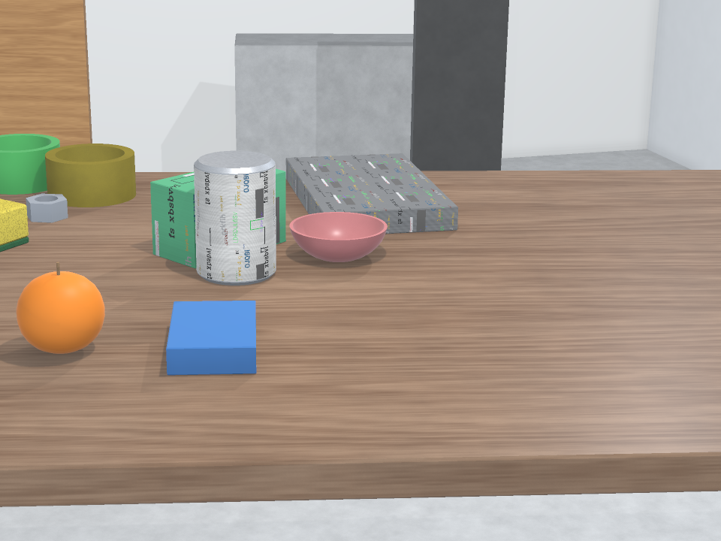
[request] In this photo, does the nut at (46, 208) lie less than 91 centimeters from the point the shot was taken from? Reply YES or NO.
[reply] NO.
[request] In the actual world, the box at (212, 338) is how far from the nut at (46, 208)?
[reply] It's about 43 centimeters.
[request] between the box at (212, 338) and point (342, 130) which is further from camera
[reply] Point (342, 130), I'd say.
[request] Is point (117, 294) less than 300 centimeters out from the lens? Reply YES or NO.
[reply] YES.
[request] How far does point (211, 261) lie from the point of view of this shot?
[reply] Close to 122 centimeters.
